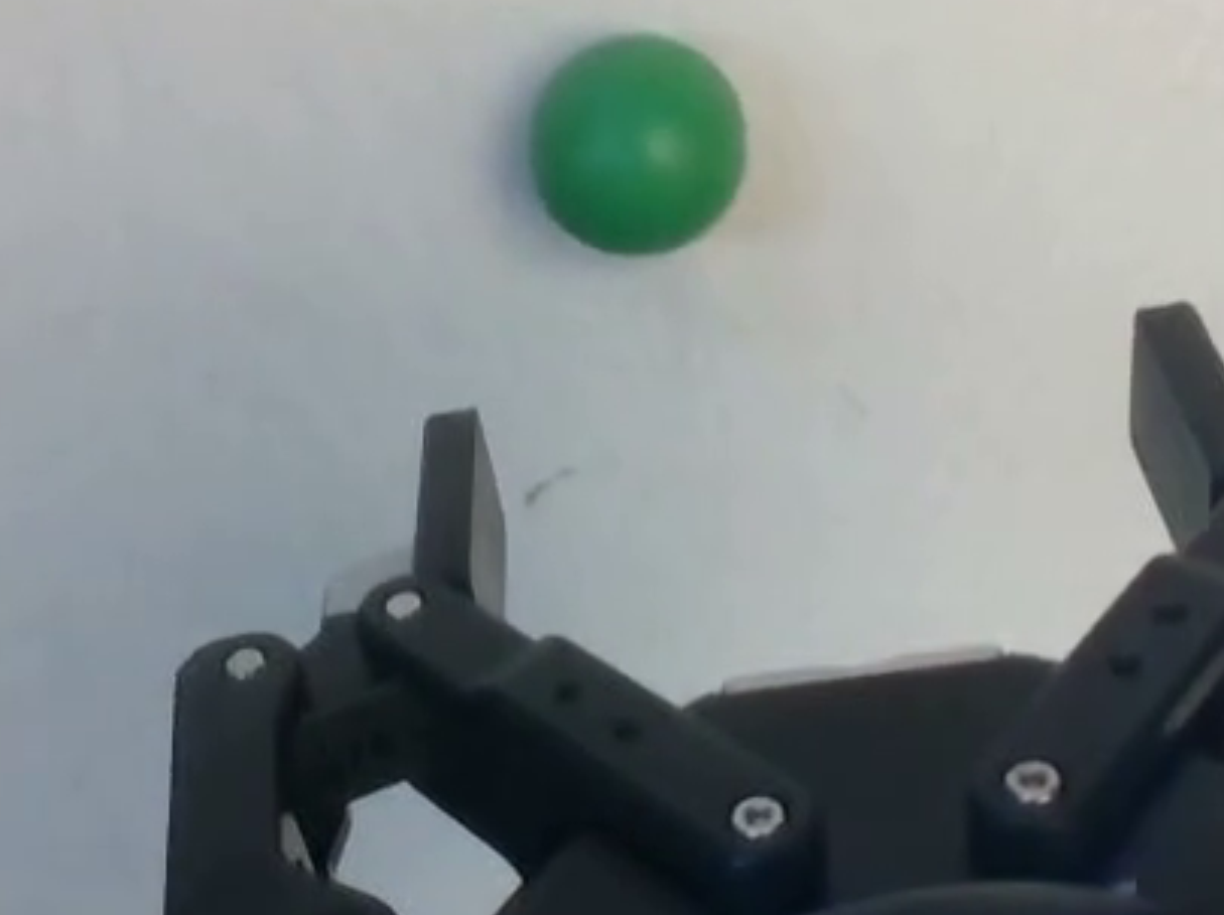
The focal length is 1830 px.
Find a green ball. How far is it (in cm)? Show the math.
Position in the image: (636, 122)
Edges: (639, 37), (639, 252)
Size in the image = 252 - 37 = 215 px
Actual size ≈ 4.1 cm
Distance from the camera = focal length · actual size / size in the image = 1830 · 4.1 / 215 = 34.9 cm
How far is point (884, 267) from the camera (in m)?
0.413
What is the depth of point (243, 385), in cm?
44.0
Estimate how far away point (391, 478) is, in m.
0.455
